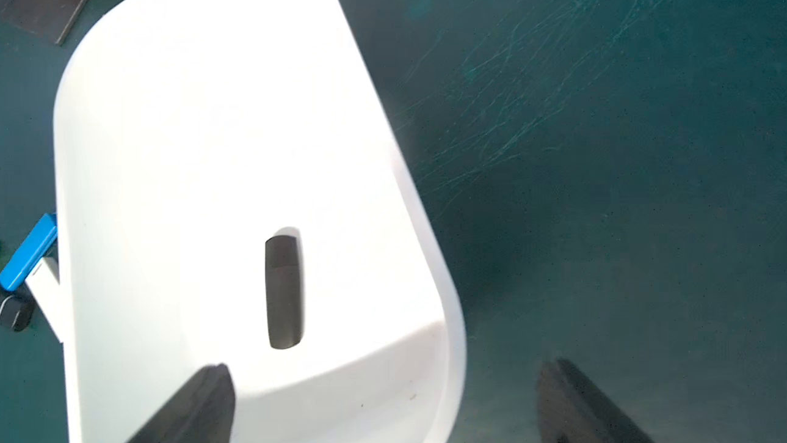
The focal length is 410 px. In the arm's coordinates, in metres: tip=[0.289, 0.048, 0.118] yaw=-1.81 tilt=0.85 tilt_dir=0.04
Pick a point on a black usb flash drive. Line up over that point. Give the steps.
Black usb flash drive: pixel (282, 292)
Where the gripper would land: (444, 362)
Error right in the picture ≈ -0.084 m
Error up in the picture ≈ 0.030 m
Picture right, in the arm's axes = (cos(yaw), sin(yaw)) = (cos(-1.81), sin(-1.81)) = (-0.237, -0.972)
Picture up, in the arm's axes = (-sin(yaw), cos(yaw)) = (0.972, -0.237)
Move = error right * picture right + error up * picture up = -0.084 * (-0.237, -0.972) + 0.030 * (0.972, -0.237) = (0.049, 0.075) m
New position = tip + move = (0.289, 0.048) + (0.049, 0.075) = (0.338, 0.123) m
Length of the move = sqrt(0.049^2 + 0.075^2) = 0.090 m
Already lined up (within 0.02 m)? 0.090 >= 0.02, so no
